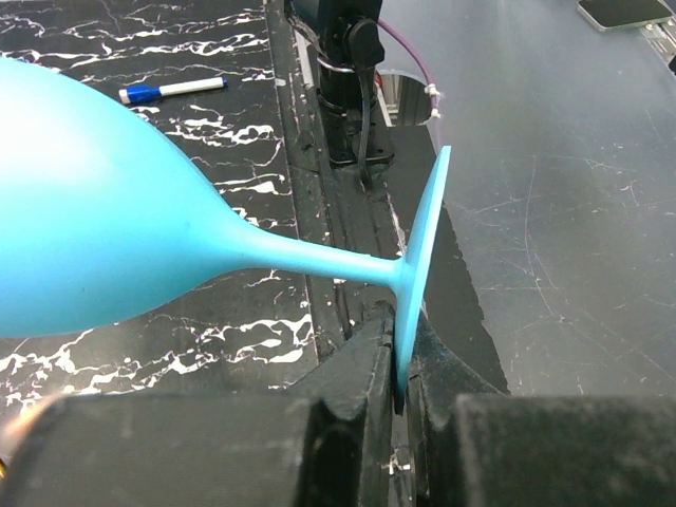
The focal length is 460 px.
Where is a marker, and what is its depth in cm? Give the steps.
Position in the image: (138, 94)
Edge pixels: (120, 96), (226, 81)
Span in the image = √((226 - 120)² + (96 - 81)²) = 107 px
True span ≈ 11.2 cm
Depth = focal length · true span / span in the image = 460 · 11.2 / 107 = 48.1 cm
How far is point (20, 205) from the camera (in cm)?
10.2
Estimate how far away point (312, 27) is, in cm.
41.4
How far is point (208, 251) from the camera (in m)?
0.13
